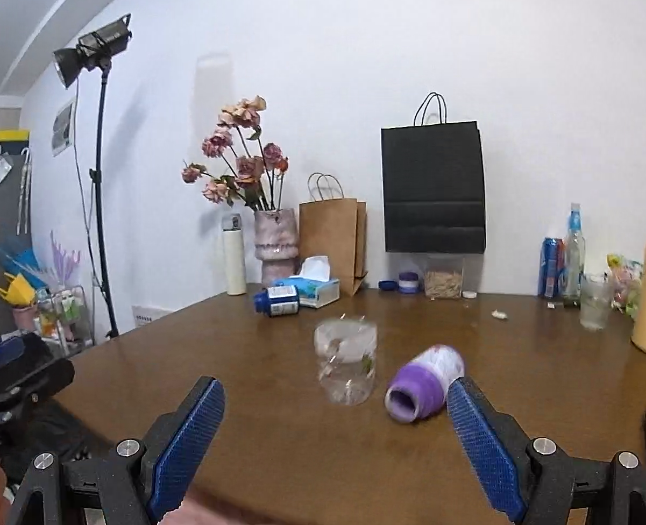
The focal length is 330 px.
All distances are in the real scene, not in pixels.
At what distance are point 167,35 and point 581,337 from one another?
6.026 ft

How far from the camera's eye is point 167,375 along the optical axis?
44.9 centimetres

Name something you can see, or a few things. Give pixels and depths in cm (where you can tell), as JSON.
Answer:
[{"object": "blue bottle", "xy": [279, 302], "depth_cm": 71.2}, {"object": "glass", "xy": [594, 306]}, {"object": "tissue box", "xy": [314, 287], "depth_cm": 77.3}]

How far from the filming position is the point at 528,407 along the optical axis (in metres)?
0.312

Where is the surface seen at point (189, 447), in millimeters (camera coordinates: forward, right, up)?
(79, -39, -52)

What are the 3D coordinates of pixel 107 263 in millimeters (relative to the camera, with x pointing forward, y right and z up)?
(1488, -1139, 15)

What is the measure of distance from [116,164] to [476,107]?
1.554 meters

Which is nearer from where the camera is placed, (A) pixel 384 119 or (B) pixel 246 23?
(A) pixel 384 119

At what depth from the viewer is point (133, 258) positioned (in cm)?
138.7

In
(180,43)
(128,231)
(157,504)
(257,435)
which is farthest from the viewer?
(128,231)

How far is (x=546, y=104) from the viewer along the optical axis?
70.0 cm

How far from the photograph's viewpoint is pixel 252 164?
33.34 inches

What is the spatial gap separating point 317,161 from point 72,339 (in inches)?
71.79

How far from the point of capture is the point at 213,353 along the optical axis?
53.5 centimetres

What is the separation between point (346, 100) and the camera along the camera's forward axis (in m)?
0.919

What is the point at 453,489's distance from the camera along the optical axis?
215 mm

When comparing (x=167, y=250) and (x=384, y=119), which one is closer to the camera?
(x=384, y=119)

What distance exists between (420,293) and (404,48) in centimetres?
73.3
